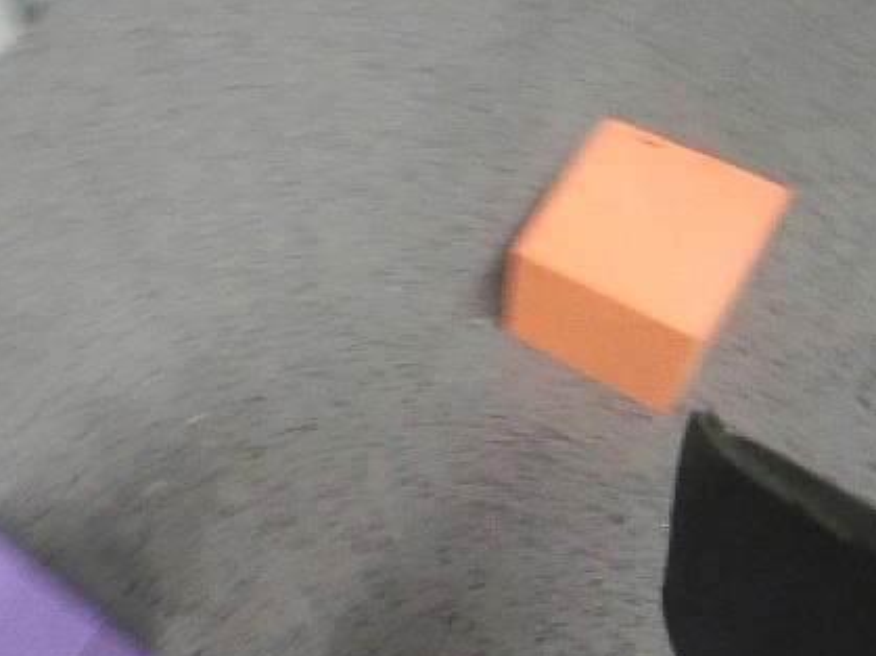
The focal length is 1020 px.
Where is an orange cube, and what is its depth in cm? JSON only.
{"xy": [630, 262], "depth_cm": 30.9}
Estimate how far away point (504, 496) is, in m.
0.339
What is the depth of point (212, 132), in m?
0.440
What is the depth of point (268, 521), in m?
0.347
